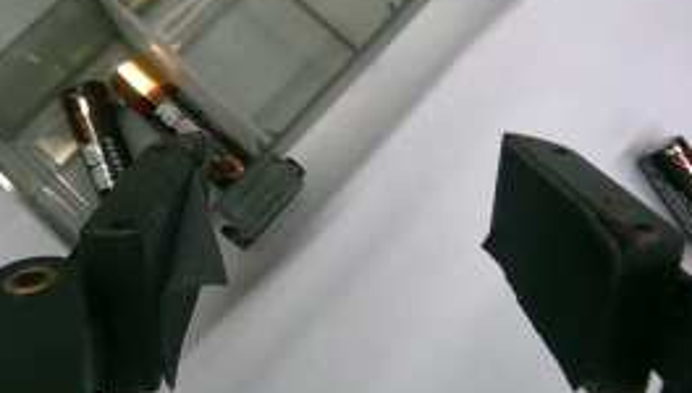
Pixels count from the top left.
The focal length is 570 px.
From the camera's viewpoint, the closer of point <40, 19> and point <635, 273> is point <635, 273>.
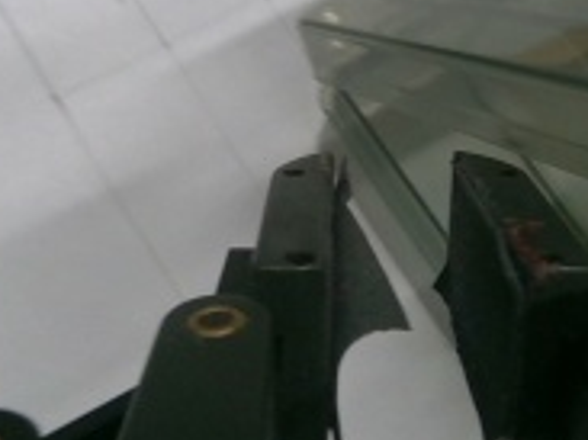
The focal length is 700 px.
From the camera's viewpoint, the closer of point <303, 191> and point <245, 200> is point <303, 191>.
